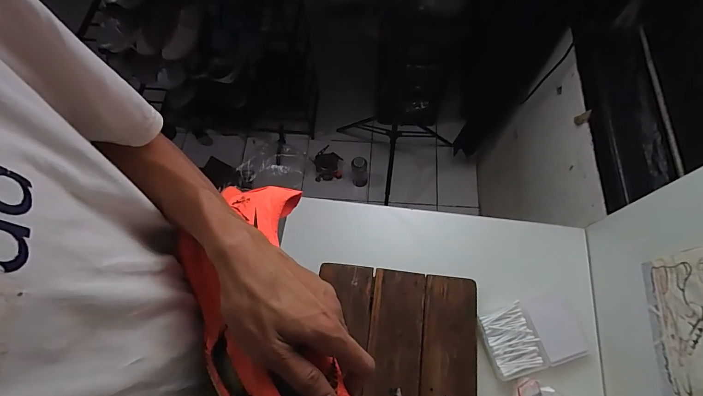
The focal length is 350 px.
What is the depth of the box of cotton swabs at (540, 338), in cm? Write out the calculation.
Opposite edges: (486, 352), (578, 321)
Real size ≈ 16.6 cm
Size in pixels = sqrt((578 - 486)^2 + (352 - 321)^2) = 97 px
Distance = focal length * real size / size in pixels = 350 * 16.6 / 97 = 59.9 cm
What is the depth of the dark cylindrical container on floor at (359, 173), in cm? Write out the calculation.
Opposite edges: (359, 156), (360, 187)
Real size ≈ 13.1 cm
Size in pixels = sqrt((360 - 359)^2 + (187 - 156)^2) = 31 px
Distance = focal length * real size / size in pixels = 350 * 13.1 / 31 = 147.9 cm
